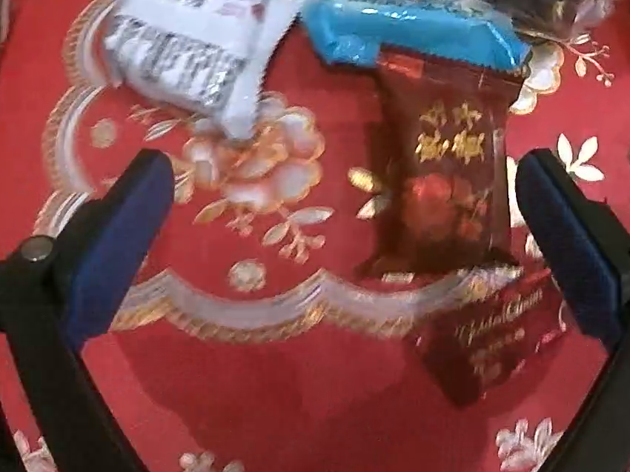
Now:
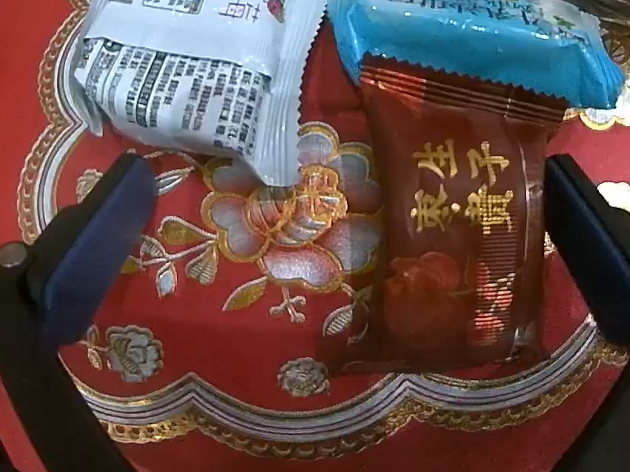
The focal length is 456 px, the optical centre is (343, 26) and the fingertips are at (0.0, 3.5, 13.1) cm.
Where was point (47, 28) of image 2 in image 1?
[71, 11]
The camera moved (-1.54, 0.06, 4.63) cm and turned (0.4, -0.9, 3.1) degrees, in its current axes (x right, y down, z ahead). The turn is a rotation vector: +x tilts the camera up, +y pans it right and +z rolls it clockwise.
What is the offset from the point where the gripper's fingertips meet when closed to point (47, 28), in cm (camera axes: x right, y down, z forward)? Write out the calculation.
Same point in image 1: (71, 11)
Lens distortion: too large to triangulate
Estimated depth ≈ 14.3 cm
Right of the camera ≈ -11.0 cm
Down from the camera ≈ 0.1 cm
From the fingertips = (right, down, depth) - fingertips = (-11.0, 0.1, 14.3) - (0.0, 3.5, 13.1) = (-11.0, -3.4, 1.2) cm
Would closing now pinch that exact spot? no
